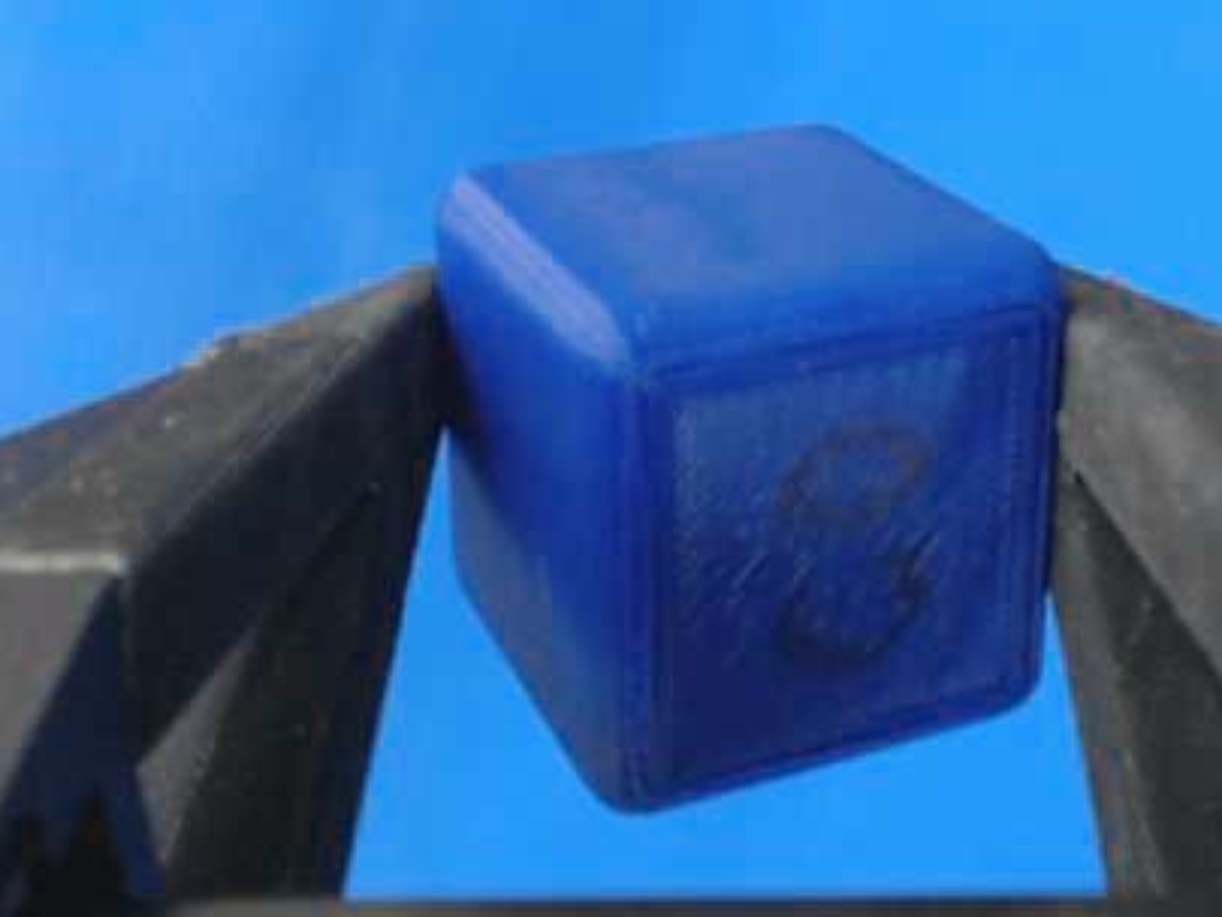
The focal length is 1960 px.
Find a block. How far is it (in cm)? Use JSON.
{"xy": [752, 460], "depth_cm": 13.0}
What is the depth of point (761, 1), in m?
0.39
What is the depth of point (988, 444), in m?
0.14
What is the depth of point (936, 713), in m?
0.14
